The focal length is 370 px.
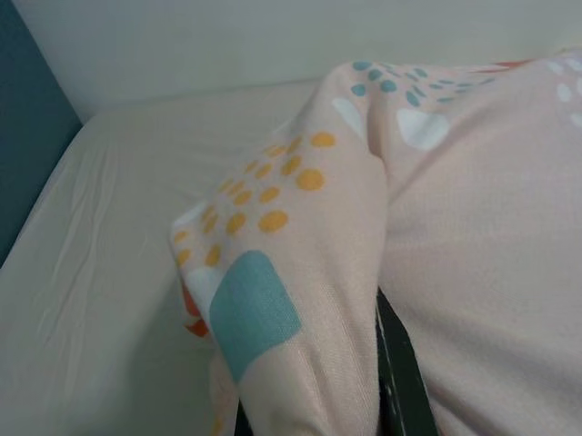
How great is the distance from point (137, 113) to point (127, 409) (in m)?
0.616

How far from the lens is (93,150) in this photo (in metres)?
0.737

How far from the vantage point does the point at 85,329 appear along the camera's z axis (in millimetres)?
484

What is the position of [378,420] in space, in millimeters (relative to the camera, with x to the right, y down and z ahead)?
(15, 36, 66)

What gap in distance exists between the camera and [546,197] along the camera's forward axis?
12.1cm

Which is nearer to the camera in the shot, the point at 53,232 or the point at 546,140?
the point at 546,140

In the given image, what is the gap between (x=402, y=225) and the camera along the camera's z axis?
0.369 feet

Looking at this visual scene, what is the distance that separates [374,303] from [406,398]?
0.018 meters

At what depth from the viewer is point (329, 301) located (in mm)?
70

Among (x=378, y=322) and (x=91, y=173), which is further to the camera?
(x=91, y=173)

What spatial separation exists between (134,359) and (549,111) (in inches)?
18.75

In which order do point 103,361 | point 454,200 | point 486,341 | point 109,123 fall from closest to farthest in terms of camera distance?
point 486,341 < point 454,200 < point 103,361 < point 109,123

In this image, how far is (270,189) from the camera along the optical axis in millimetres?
96

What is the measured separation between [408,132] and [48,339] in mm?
534

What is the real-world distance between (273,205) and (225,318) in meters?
0.028

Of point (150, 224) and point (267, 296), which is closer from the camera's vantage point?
point (267, 296)

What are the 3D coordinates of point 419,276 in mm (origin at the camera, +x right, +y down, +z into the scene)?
(35, 16, 103)

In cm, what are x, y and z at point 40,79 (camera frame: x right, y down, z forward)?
(-51.1, -27.8, 74.7)

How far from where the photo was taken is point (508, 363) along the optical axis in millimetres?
86

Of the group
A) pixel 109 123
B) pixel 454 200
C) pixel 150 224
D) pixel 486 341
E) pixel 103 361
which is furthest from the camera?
pixel 109 123

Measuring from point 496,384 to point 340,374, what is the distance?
43mm

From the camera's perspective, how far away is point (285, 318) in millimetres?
67

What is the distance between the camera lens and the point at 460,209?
0.381ft
